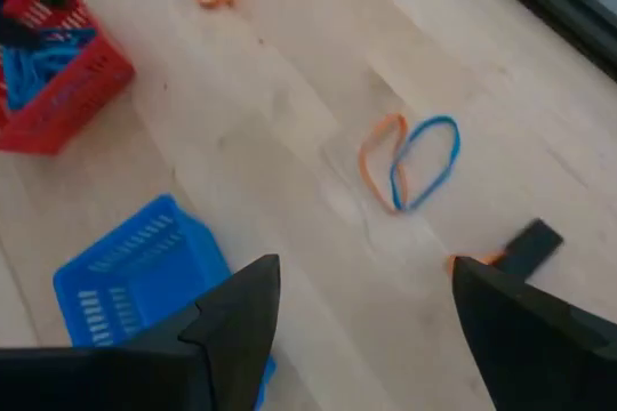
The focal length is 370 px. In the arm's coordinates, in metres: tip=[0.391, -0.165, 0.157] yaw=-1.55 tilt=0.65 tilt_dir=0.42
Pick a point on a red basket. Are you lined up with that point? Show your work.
Red basket: pixel (33, 130)
Going straight down, the gripper lands at: (414, 284)
Error right in the picture ≈ -0.321 m
Error up in the picture ≈ 0.135 m
Picture right, in the arm's axes = (cos(yaw), sin(yaw)) = (cos(-1.55), sin(-1.55)) = (0.021, -1.000)
Picture up, in the arm's axes = (-sin(yaw), cos(yaw)) = (1.000, 0.021)
Move = error right * picture right + error up * picture up = -0.321 * (0.021, -1.000) + 0.135 * (1.000, 0.021) = (0.128, 0.324) m
New position = tip + move = (0.391, -0.165) + (0.128, 0.324) = (0.519, 0.159) m
Distance to move = sqrt(0.128^2 + 0.324^2) = 0.348 m
Lined up (within 0.02 m)? 0.348 >= 0.02, so no
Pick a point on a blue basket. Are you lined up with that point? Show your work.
Blue basket: pixel (141, 274)
Going straight down, the gripper lands at: (414, 284)
Error right in the picture ≈ -0.226 m
Error up in the picture ≈ 0.010 m
Picture right, in the arm's axes = (cos(yaw), sin(yaw)) = (cos(-1.55), sin(-1.55)) = (0.021, -1.000)
Picture up, in the arm's axes = (-sin(yaw), cos(yaw)) = (1.000, 0.021)
Move = error right * picture right + error up * picture up = -0.226 * (0.021, -1.000) + 0.010 * (1.000, 0.021) = (0.005, 0.226) m
New position = tip + move = (0.391, -0.165) + (0.005, 0.226) = (0.396, 0.061) m
Distance to move = sqrt(0.005^2 + 0.226^2) = 0.226 m
Lined up (within 0.02 m)? 0.226 >= 0.02, so no
